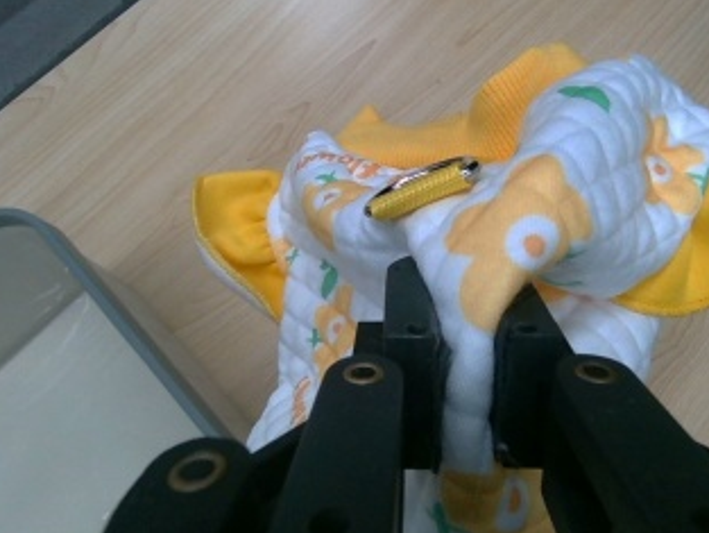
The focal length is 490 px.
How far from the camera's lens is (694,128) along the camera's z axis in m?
0.123

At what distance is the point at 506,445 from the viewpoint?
8.0 cm

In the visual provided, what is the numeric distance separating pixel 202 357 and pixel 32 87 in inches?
10.59

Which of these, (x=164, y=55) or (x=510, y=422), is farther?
(x=164, y=55)

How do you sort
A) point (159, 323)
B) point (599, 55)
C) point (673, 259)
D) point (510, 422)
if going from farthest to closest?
point (599, 55)
point (159, 323)
point (673, 259)
point (510, 422)

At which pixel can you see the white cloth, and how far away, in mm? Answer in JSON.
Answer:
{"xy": [556, 209], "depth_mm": 84}

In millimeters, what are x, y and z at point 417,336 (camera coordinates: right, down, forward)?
(10, 11, 77)

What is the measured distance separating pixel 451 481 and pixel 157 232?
11.97 inches

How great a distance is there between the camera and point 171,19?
16.11 inches

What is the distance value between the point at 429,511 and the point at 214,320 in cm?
24.8

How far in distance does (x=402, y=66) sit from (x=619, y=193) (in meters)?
0.295

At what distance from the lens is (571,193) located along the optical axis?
86 millimetres

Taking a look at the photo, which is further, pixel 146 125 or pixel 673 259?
pixel 146 125

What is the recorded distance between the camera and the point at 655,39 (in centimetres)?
33.0

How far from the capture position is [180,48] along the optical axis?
397 mm

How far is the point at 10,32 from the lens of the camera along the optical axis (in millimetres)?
1340

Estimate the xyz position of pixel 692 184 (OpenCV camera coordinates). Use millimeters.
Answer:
(82, -20, 112)

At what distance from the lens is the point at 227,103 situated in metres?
0.371
